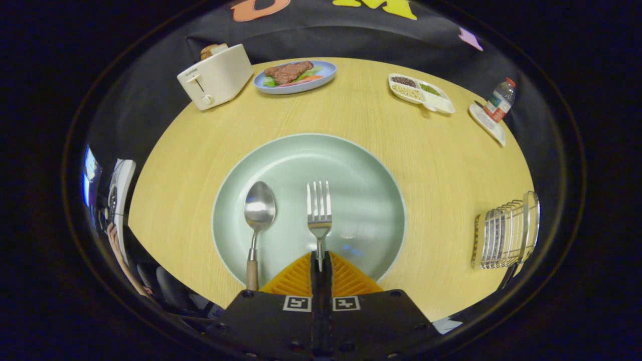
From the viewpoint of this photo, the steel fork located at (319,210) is 6.6 in away.
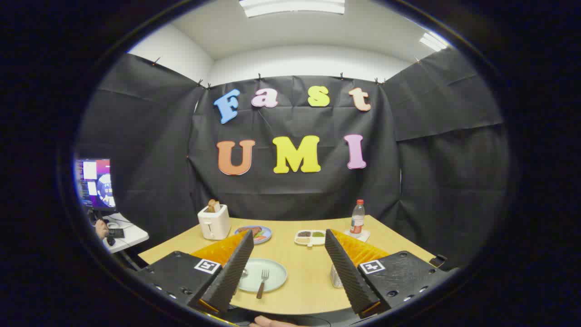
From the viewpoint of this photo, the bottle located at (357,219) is 22.9 in away.
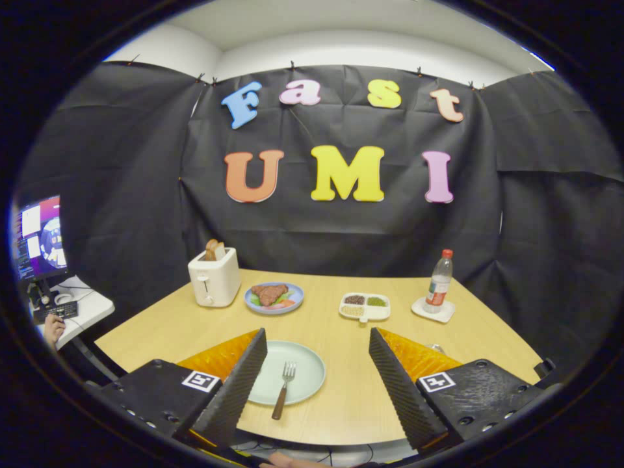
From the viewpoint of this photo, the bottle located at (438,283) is 20.0 in away.
